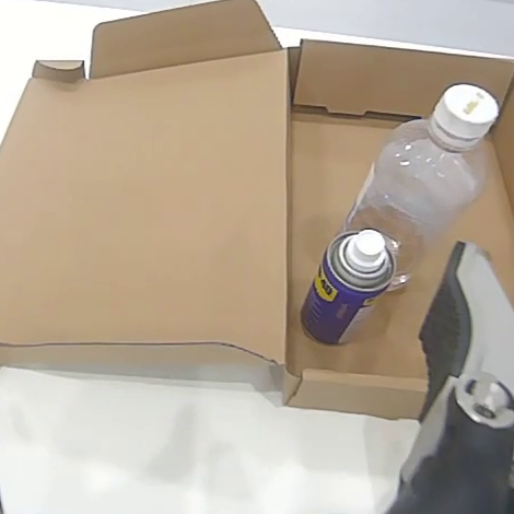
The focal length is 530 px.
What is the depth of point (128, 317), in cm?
36.8
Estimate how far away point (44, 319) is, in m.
0.39
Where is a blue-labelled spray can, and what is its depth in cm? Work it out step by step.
Pixel: (355, 268)
Opposite edges: (317, 271), (374, 299)
Size in pixels = sqrt((374 - 317)**2 + (299 - 271)**2) = 64 px
Real size ~ 3.8 cm
Depth = focal length * real size / size in pixels = 530 * 3.8 / 64 = 31.5 cm
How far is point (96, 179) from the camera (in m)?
0.46
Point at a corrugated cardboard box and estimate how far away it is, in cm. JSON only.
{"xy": [161, 205], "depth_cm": 42.2}
